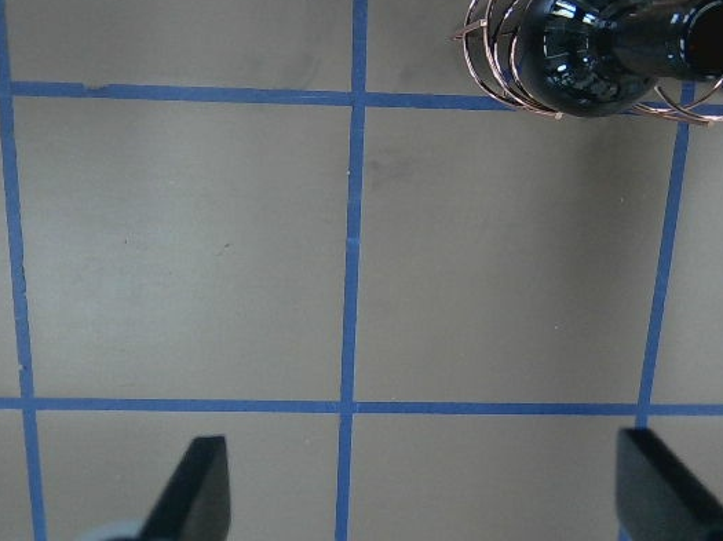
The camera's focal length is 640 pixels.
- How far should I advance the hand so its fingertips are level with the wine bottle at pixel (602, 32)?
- The along-axis distance from the fingertips to the wine bottle at pixel (602, 32) works out to 11.6 centimetres.
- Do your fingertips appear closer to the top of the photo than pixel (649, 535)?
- Yes.
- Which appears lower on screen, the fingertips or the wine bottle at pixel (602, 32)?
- In the frame, the fingertips appear lower than the wine bottle at pixel (602, 32).
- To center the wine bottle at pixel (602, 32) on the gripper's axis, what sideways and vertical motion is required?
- Before approaching the wine bottle at pixel (602, 32), the arm must first move 8.4 centimetres to the right and 12.3 centimetres up.
